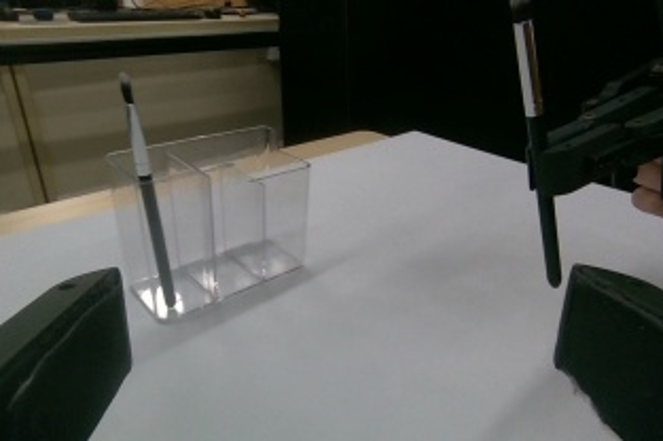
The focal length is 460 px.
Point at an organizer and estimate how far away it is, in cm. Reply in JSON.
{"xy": [225, 185], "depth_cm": 28.8}
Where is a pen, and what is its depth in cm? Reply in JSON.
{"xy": [138, 145], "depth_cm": 24.2}
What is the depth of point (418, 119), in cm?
135.3
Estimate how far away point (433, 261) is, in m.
0.388
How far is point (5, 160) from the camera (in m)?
1.327
